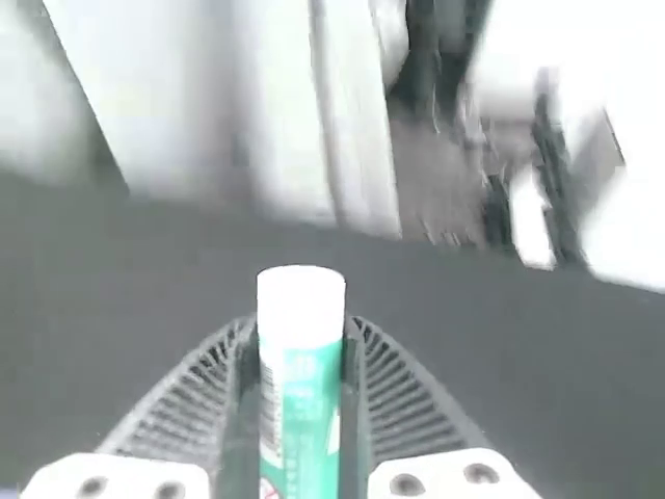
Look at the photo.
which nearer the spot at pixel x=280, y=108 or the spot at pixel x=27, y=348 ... the spot at pixel x=27, y=348
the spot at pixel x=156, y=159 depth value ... 56.5cm
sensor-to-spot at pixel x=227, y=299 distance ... 38.0cm
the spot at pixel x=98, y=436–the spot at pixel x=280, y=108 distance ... 36.2cm
